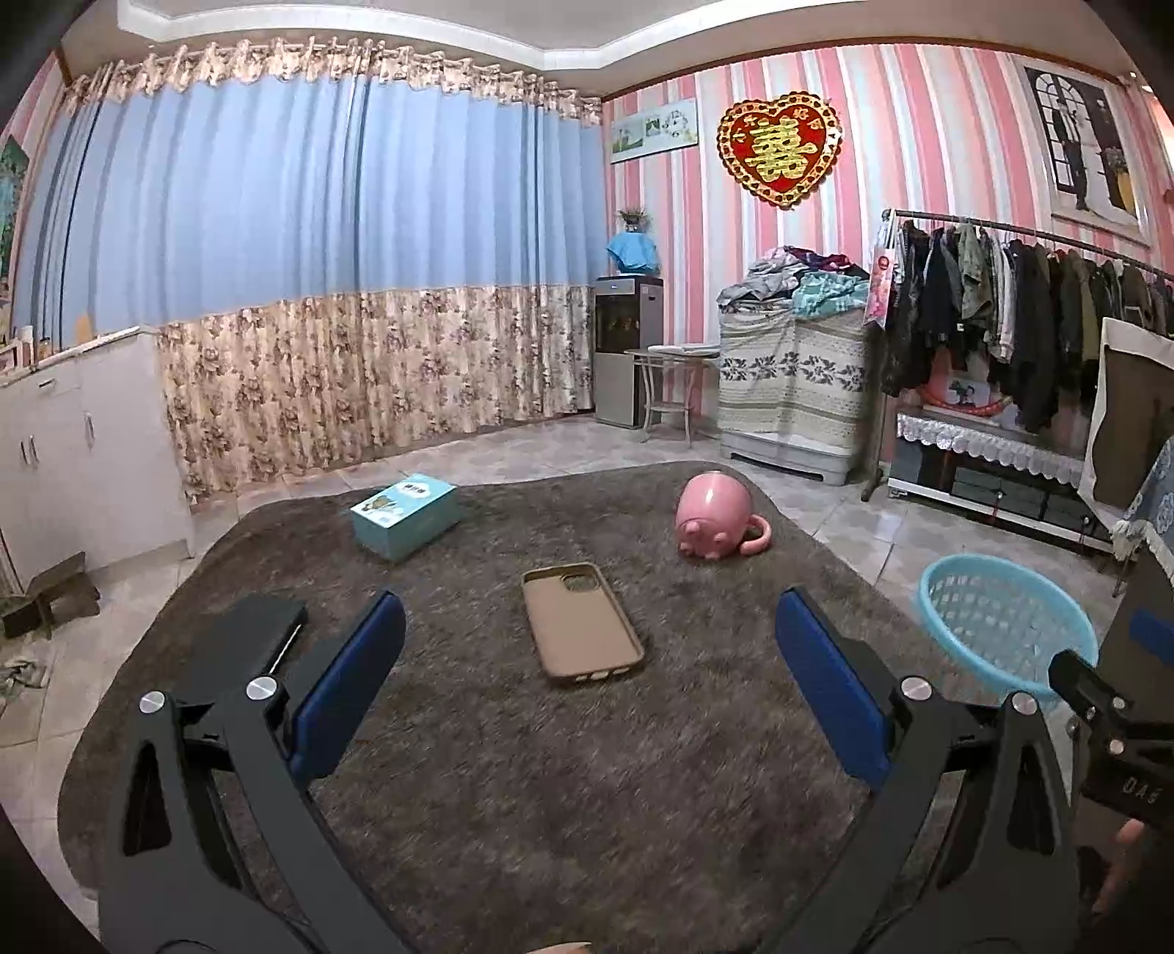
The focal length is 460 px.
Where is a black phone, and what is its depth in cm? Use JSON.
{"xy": [250, 639], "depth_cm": 28.7}
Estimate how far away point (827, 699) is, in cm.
7.7
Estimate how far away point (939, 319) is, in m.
1.384
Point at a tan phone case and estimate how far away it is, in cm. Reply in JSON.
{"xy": [582, 622], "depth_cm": 36.0}
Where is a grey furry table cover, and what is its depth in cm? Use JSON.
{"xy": [514, 771], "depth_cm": 22.1}
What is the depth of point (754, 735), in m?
0.237
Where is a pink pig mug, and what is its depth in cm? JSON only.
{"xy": [714, 518], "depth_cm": 43.7}
